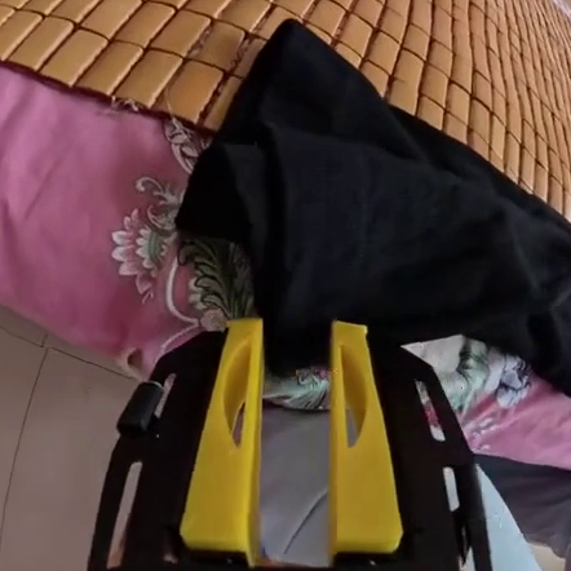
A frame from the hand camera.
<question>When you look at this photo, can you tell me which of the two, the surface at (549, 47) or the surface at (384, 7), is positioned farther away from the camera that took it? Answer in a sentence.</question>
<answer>Of the two, the surface at (549, 47) and the surface at (384, 7), the farther is the surface at (549, 47).</answer>
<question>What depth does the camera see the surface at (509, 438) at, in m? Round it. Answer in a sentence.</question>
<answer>The surface at (509, 438) appears at a camera distance of 0.27 metres.</answer>
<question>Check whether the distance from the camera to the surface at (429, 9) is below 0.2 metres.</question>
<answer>no</answer>
